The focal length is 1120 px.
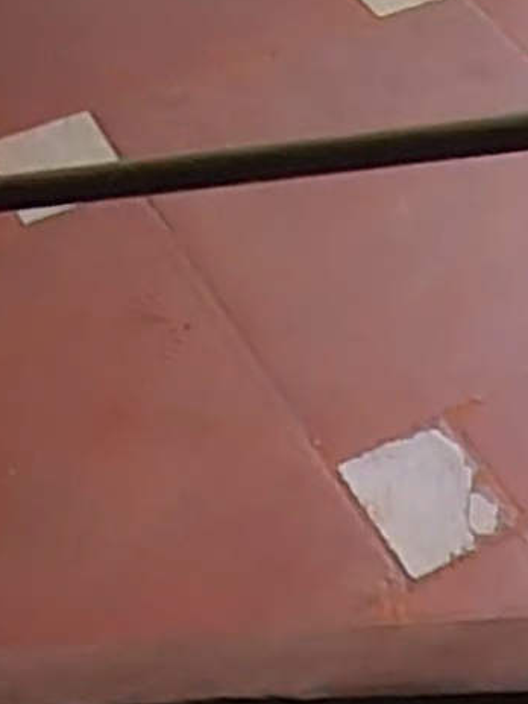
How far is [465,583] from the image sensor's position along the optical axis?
54.6cm

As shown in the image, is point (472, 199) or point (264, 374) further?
point (472, 199)

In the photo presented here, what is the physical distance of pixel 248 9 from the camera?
77.3 cm

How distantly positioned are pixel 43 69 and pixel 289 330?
261 millimetres

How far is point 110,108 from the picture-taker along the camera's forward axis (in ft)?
2.363

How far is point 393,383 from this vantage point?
2.011 ft

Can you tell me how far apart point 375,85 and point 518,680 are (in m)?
0.623

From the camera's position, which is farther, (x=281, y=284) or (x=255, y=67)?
(x=255, y=67)

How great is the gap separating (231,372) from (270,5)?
303 mm

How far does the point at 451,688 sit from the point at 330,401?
1.446 feet

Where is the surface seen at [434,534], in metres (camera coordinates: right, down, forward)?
(0.086, 0.092, 0.563)

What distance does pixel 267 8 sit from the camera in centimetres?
77.6

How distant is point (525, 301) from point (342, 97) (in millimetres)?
189

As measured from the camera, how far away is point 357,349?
621mm

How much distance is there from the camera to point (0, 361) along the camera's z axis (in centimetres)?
61.2

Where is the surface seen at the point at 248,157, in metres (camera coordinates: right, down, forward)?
(-0.002, -0.027, 0.154)

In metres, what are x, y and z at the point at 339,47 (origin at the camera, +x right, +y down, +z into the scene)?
(0.051, -0.207, 0.763)

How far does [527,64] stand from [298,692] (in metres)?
0.664

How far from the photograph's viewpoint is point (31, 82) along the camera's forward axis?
2.396 ft

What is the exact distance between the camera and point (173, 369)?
2.024 feet
